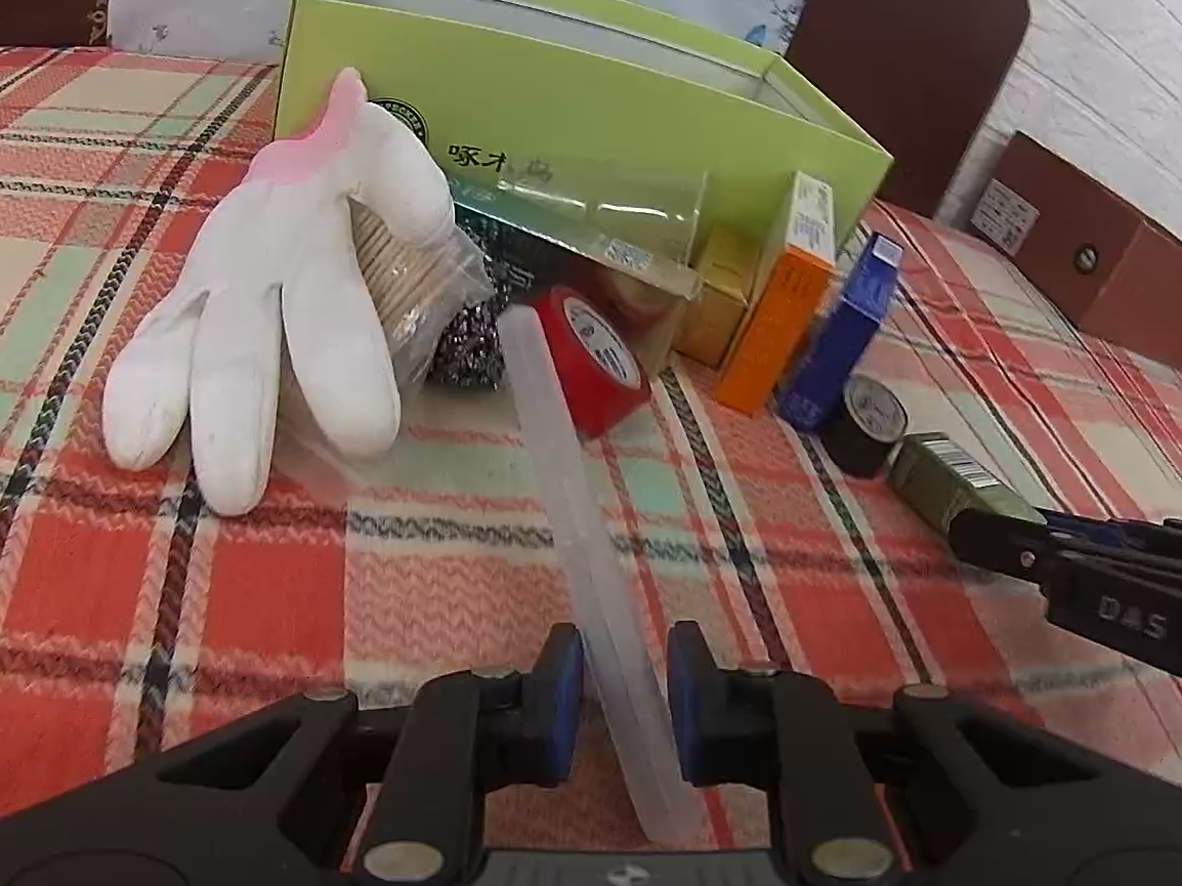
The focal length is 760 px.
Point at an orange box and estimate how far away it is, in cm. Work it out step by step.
Pixel: (799, 252)
Edges: (755, 285), (816, 310)
Size in the image = √((816 − 755)² + (310 − 285)²) = 66 px
Actual size ≈ 2.2 cm
Depth = focal length × actual size ÷ size in the image = 760 × 2.2 ÷ 66 = 25.3 cm
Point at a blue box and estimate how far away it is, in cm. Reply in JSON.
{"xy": [810, 391], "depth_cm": 27.8}
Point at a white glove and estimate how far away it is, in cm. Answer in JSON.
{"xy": [276, 252], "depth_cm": 19.8}
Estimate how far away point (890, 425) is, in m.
0.279
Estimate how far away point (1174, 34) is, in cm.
55.3
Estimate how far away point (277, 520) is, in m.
0.175
